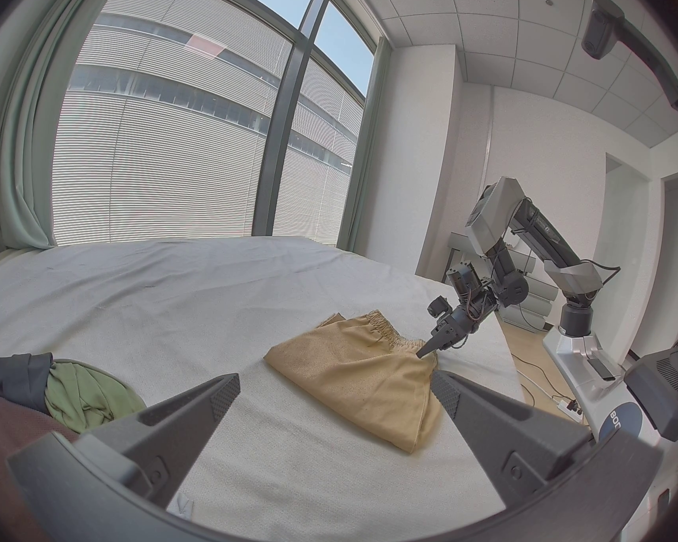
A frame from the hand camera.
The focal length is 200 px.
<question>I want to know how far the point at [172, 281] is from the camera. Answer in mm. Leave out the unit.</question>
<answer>457</answer>
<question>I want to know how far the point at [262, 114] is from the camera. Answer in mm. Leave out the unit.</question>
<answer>1188</answer>
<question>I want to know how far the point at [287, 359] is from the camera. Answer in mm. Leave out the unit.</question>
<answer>286</answer>
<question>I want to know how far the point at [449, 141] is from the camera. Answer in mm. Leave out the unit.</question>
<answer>1789</answer>
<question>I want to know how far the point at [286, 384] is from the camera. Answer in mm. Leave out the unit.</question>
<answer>269</answer>
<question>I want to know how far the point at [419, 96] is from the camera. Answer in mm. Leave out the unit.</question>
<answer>1689</answer>
